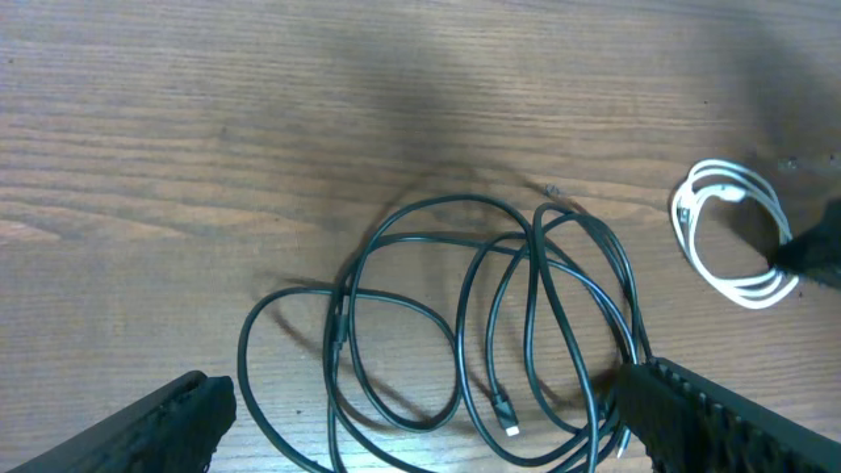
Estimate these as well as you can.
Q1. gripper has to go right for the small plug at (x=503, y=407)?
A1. Yes

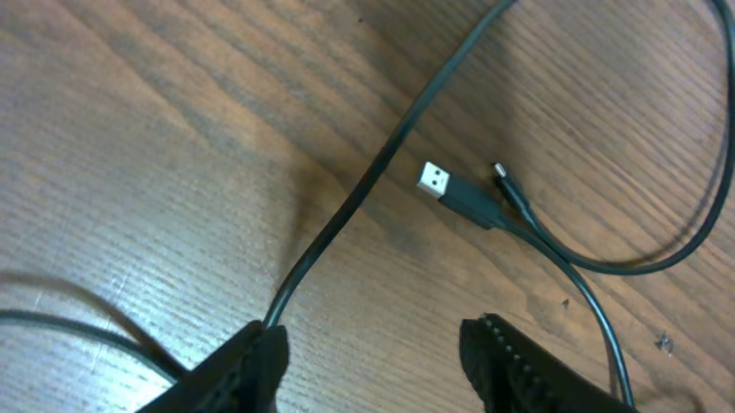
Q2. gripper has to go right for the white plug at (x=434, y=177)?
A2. Yes

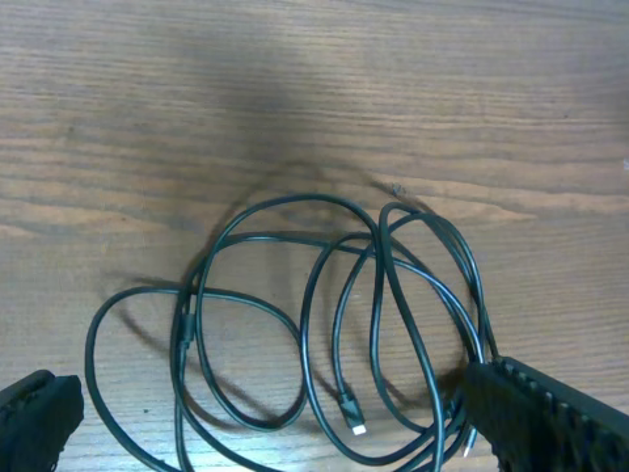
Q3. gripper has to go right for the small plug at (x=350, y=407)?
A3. Yes

